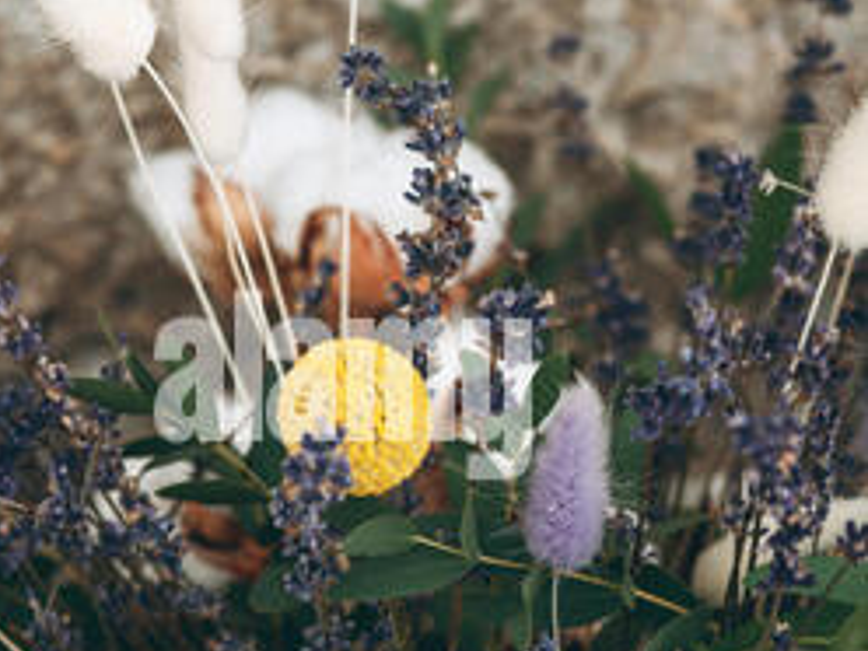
- longest dimension the purple flower bud at <568, 484>
Answer in centimetres.
= 3.2
- Does a 6 cm opening suffice to grasp the yellow round bloom at <358, 407> across its width? Reply YES or NO.
= YES
- hey which is further back, the thin flower stem at <348, 131> or the purple flower bud at <568, 484>
= thin flower stem
